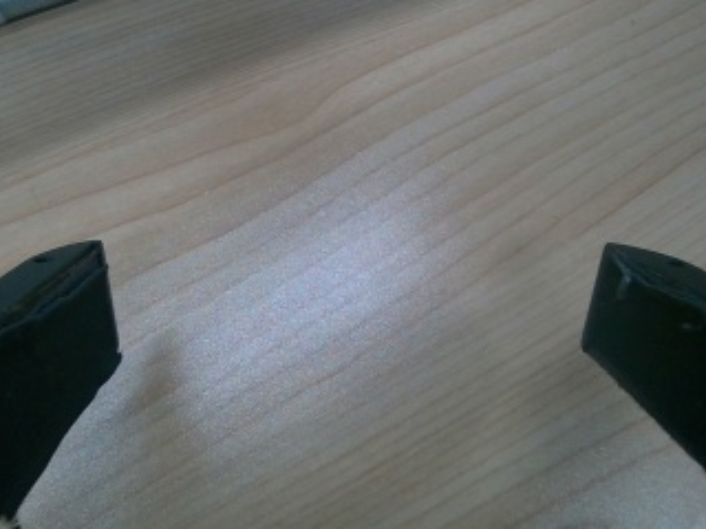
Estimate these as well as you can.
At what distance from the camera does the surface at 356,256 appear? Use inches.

4.9

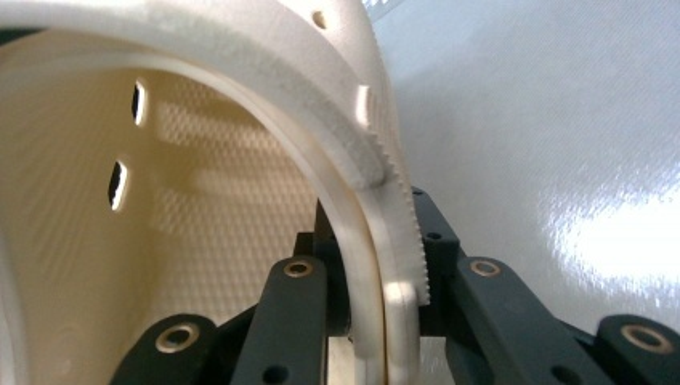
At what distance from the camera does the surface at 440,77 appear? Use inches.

17.0

